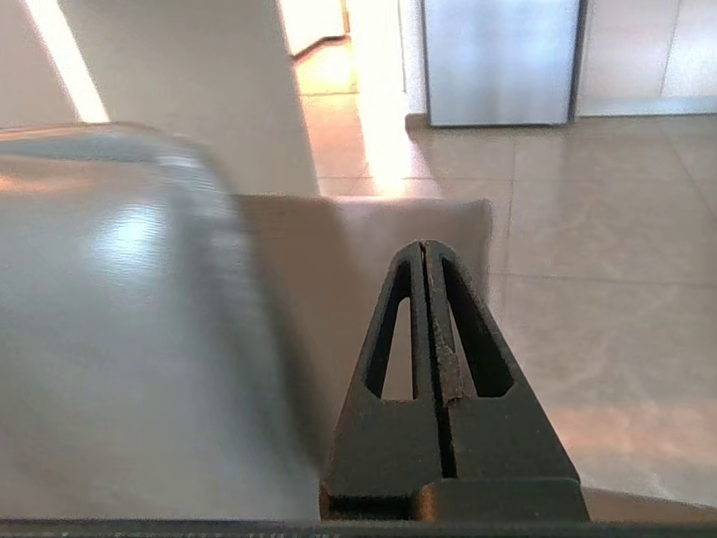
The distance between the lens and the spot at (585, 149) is 1.885 m.
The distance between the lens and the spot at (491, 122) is 2.153 m.
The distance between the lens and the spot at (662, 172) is 1.641 m.
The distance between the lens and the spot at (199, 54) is 0.828 m.
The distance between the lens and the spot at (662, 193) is 1.529 m.
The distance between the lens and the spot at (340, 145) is 2.265 m.
